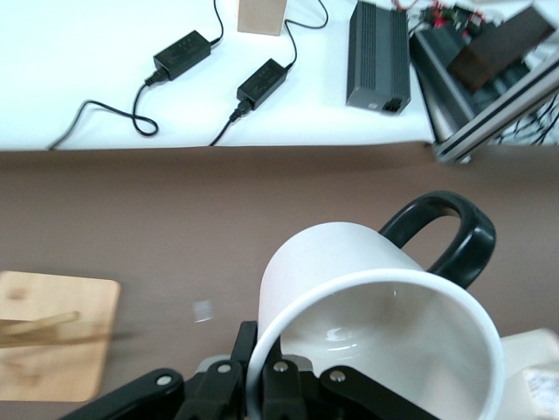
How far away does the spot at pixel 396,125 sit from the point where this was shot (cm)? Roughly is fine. about 71 centimeters
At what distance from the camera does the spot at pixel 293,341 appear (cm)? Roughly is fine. about 20 centimeters
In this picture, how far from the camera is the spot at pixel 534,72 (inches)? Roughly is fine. about 20 inches
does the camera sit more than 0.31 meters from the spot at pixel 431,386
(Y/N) N
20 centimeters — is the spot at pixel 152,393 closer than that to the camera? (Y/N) Y
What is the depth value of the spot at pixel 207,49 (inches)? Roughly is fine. about 26 inches
